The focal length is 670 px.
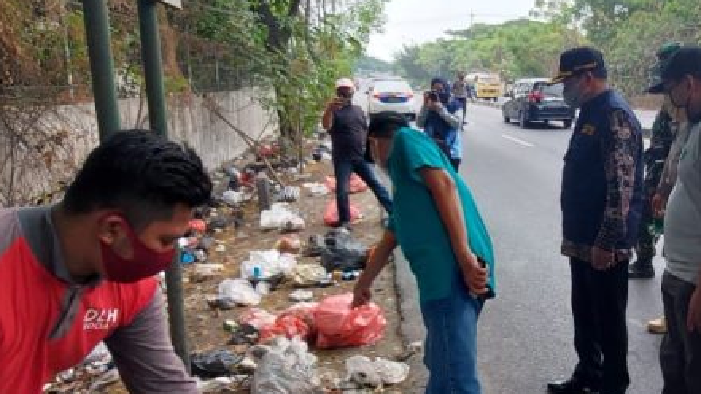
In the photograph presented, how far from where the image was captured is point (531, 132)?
18957 millimetres

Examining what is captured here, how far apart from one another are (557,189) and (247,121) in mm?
6049

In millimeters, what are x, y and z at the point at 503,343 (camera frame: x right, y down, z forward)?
(984, 937, 4167)

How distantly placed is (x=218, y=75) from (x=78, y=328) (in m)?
9.72

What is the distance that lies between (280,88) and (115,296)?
8.72 meters

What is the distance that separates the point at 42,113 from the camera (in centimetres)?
565

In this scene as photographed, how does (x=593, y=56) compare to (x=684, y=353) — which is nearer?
(x=684, y=353)

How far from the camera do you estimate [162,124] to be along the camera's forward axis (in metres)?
2.84

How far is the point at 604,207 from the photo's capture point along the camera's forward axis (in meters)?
3.06

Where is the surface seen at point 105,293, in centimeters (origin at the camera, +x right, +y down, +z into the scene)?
(-53, 22, 171)

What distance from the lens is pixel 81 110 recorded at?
21.3 ft

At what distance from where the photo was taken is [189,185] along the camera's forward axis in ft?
4.88

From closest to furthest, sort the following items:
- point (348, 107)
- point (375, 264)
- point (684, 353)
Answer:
1. point (684, 353)
2. point (375, 264)
3. point (348, 107)

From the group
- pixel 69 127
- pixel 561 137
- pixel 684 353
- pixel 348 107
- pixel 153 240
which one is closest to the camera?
pixel 153 240

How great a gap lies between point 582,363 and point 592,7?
130 feet

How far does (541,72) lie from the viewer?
1851 inches

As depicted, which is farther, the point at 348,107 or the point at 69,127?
the point at 348,107

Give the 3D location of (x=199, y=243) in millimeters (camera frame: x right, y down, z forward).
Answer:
(-1290, 436, 6637)

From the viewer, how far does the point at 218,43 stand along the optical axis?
986cm

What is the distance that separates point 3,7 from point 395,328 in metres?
3.28

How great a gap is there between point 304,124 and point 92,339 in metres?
9.48

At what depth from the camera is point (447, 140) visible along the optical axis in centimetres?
744

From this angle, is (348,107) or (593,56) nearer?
(593,56)
